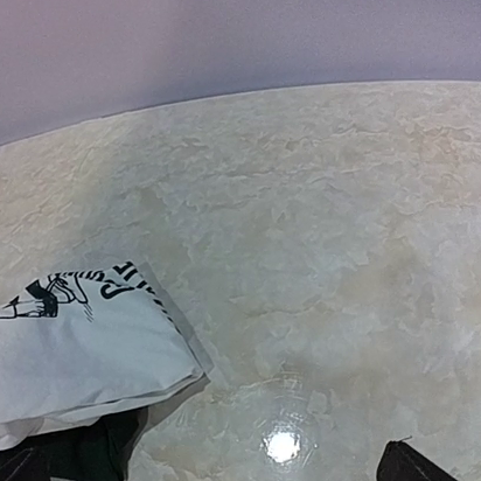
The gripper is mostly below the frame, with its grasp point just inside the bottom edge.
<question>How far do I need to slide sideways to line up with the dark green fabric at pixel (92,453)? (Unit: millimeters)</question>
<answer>I'd say 85 mm left.</answer>
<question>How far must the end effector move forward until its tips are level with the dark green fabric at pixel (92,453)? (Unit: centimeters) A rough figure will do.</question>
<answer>Something like 12 cm.</answer>
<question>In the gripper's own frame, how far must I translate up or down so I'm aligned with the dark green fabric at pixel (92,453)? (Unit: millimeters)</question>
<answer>Move the gripper 143 mm down.</answer>
